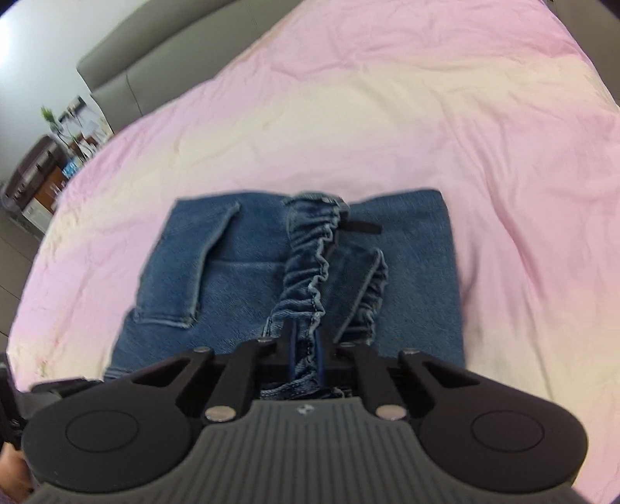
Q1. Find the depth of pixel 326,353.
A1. 100 millimetres.

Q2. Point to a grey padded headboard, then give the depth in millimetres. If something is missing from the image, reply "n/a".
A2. 155,66, 883 millimetres

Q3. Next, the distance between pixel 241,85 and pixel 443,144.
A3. 574 millimetres.

